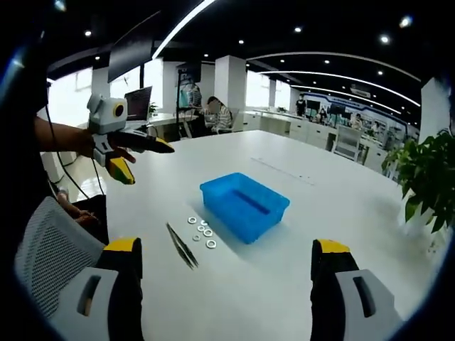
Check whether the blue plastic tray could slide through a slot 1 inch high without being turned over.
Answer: no
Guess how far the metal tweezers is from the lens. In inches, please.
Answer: roughly 9.1 inches
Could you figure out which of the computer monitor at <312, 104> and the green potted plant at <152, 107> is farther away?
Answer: the computer monitor
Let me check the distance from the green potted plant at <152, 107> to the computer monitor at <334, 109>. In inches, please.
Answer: roughly 205.2 inches
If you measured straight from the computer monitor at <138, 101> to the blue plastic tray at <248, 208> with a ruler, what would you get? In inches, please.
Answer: roughly 37.3 inches
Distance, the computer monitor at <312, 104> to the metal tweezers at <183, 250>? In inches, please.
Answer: roughly 198.8 inches
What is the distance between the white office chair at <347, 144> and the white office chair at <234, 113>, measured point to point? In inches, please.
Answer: roughly 76.2 inches
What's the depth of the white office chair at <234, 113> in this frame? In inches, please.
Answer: roughly 92.5 inches
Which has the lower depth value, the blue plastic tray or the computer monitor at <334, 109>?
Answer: the blue plastic tray
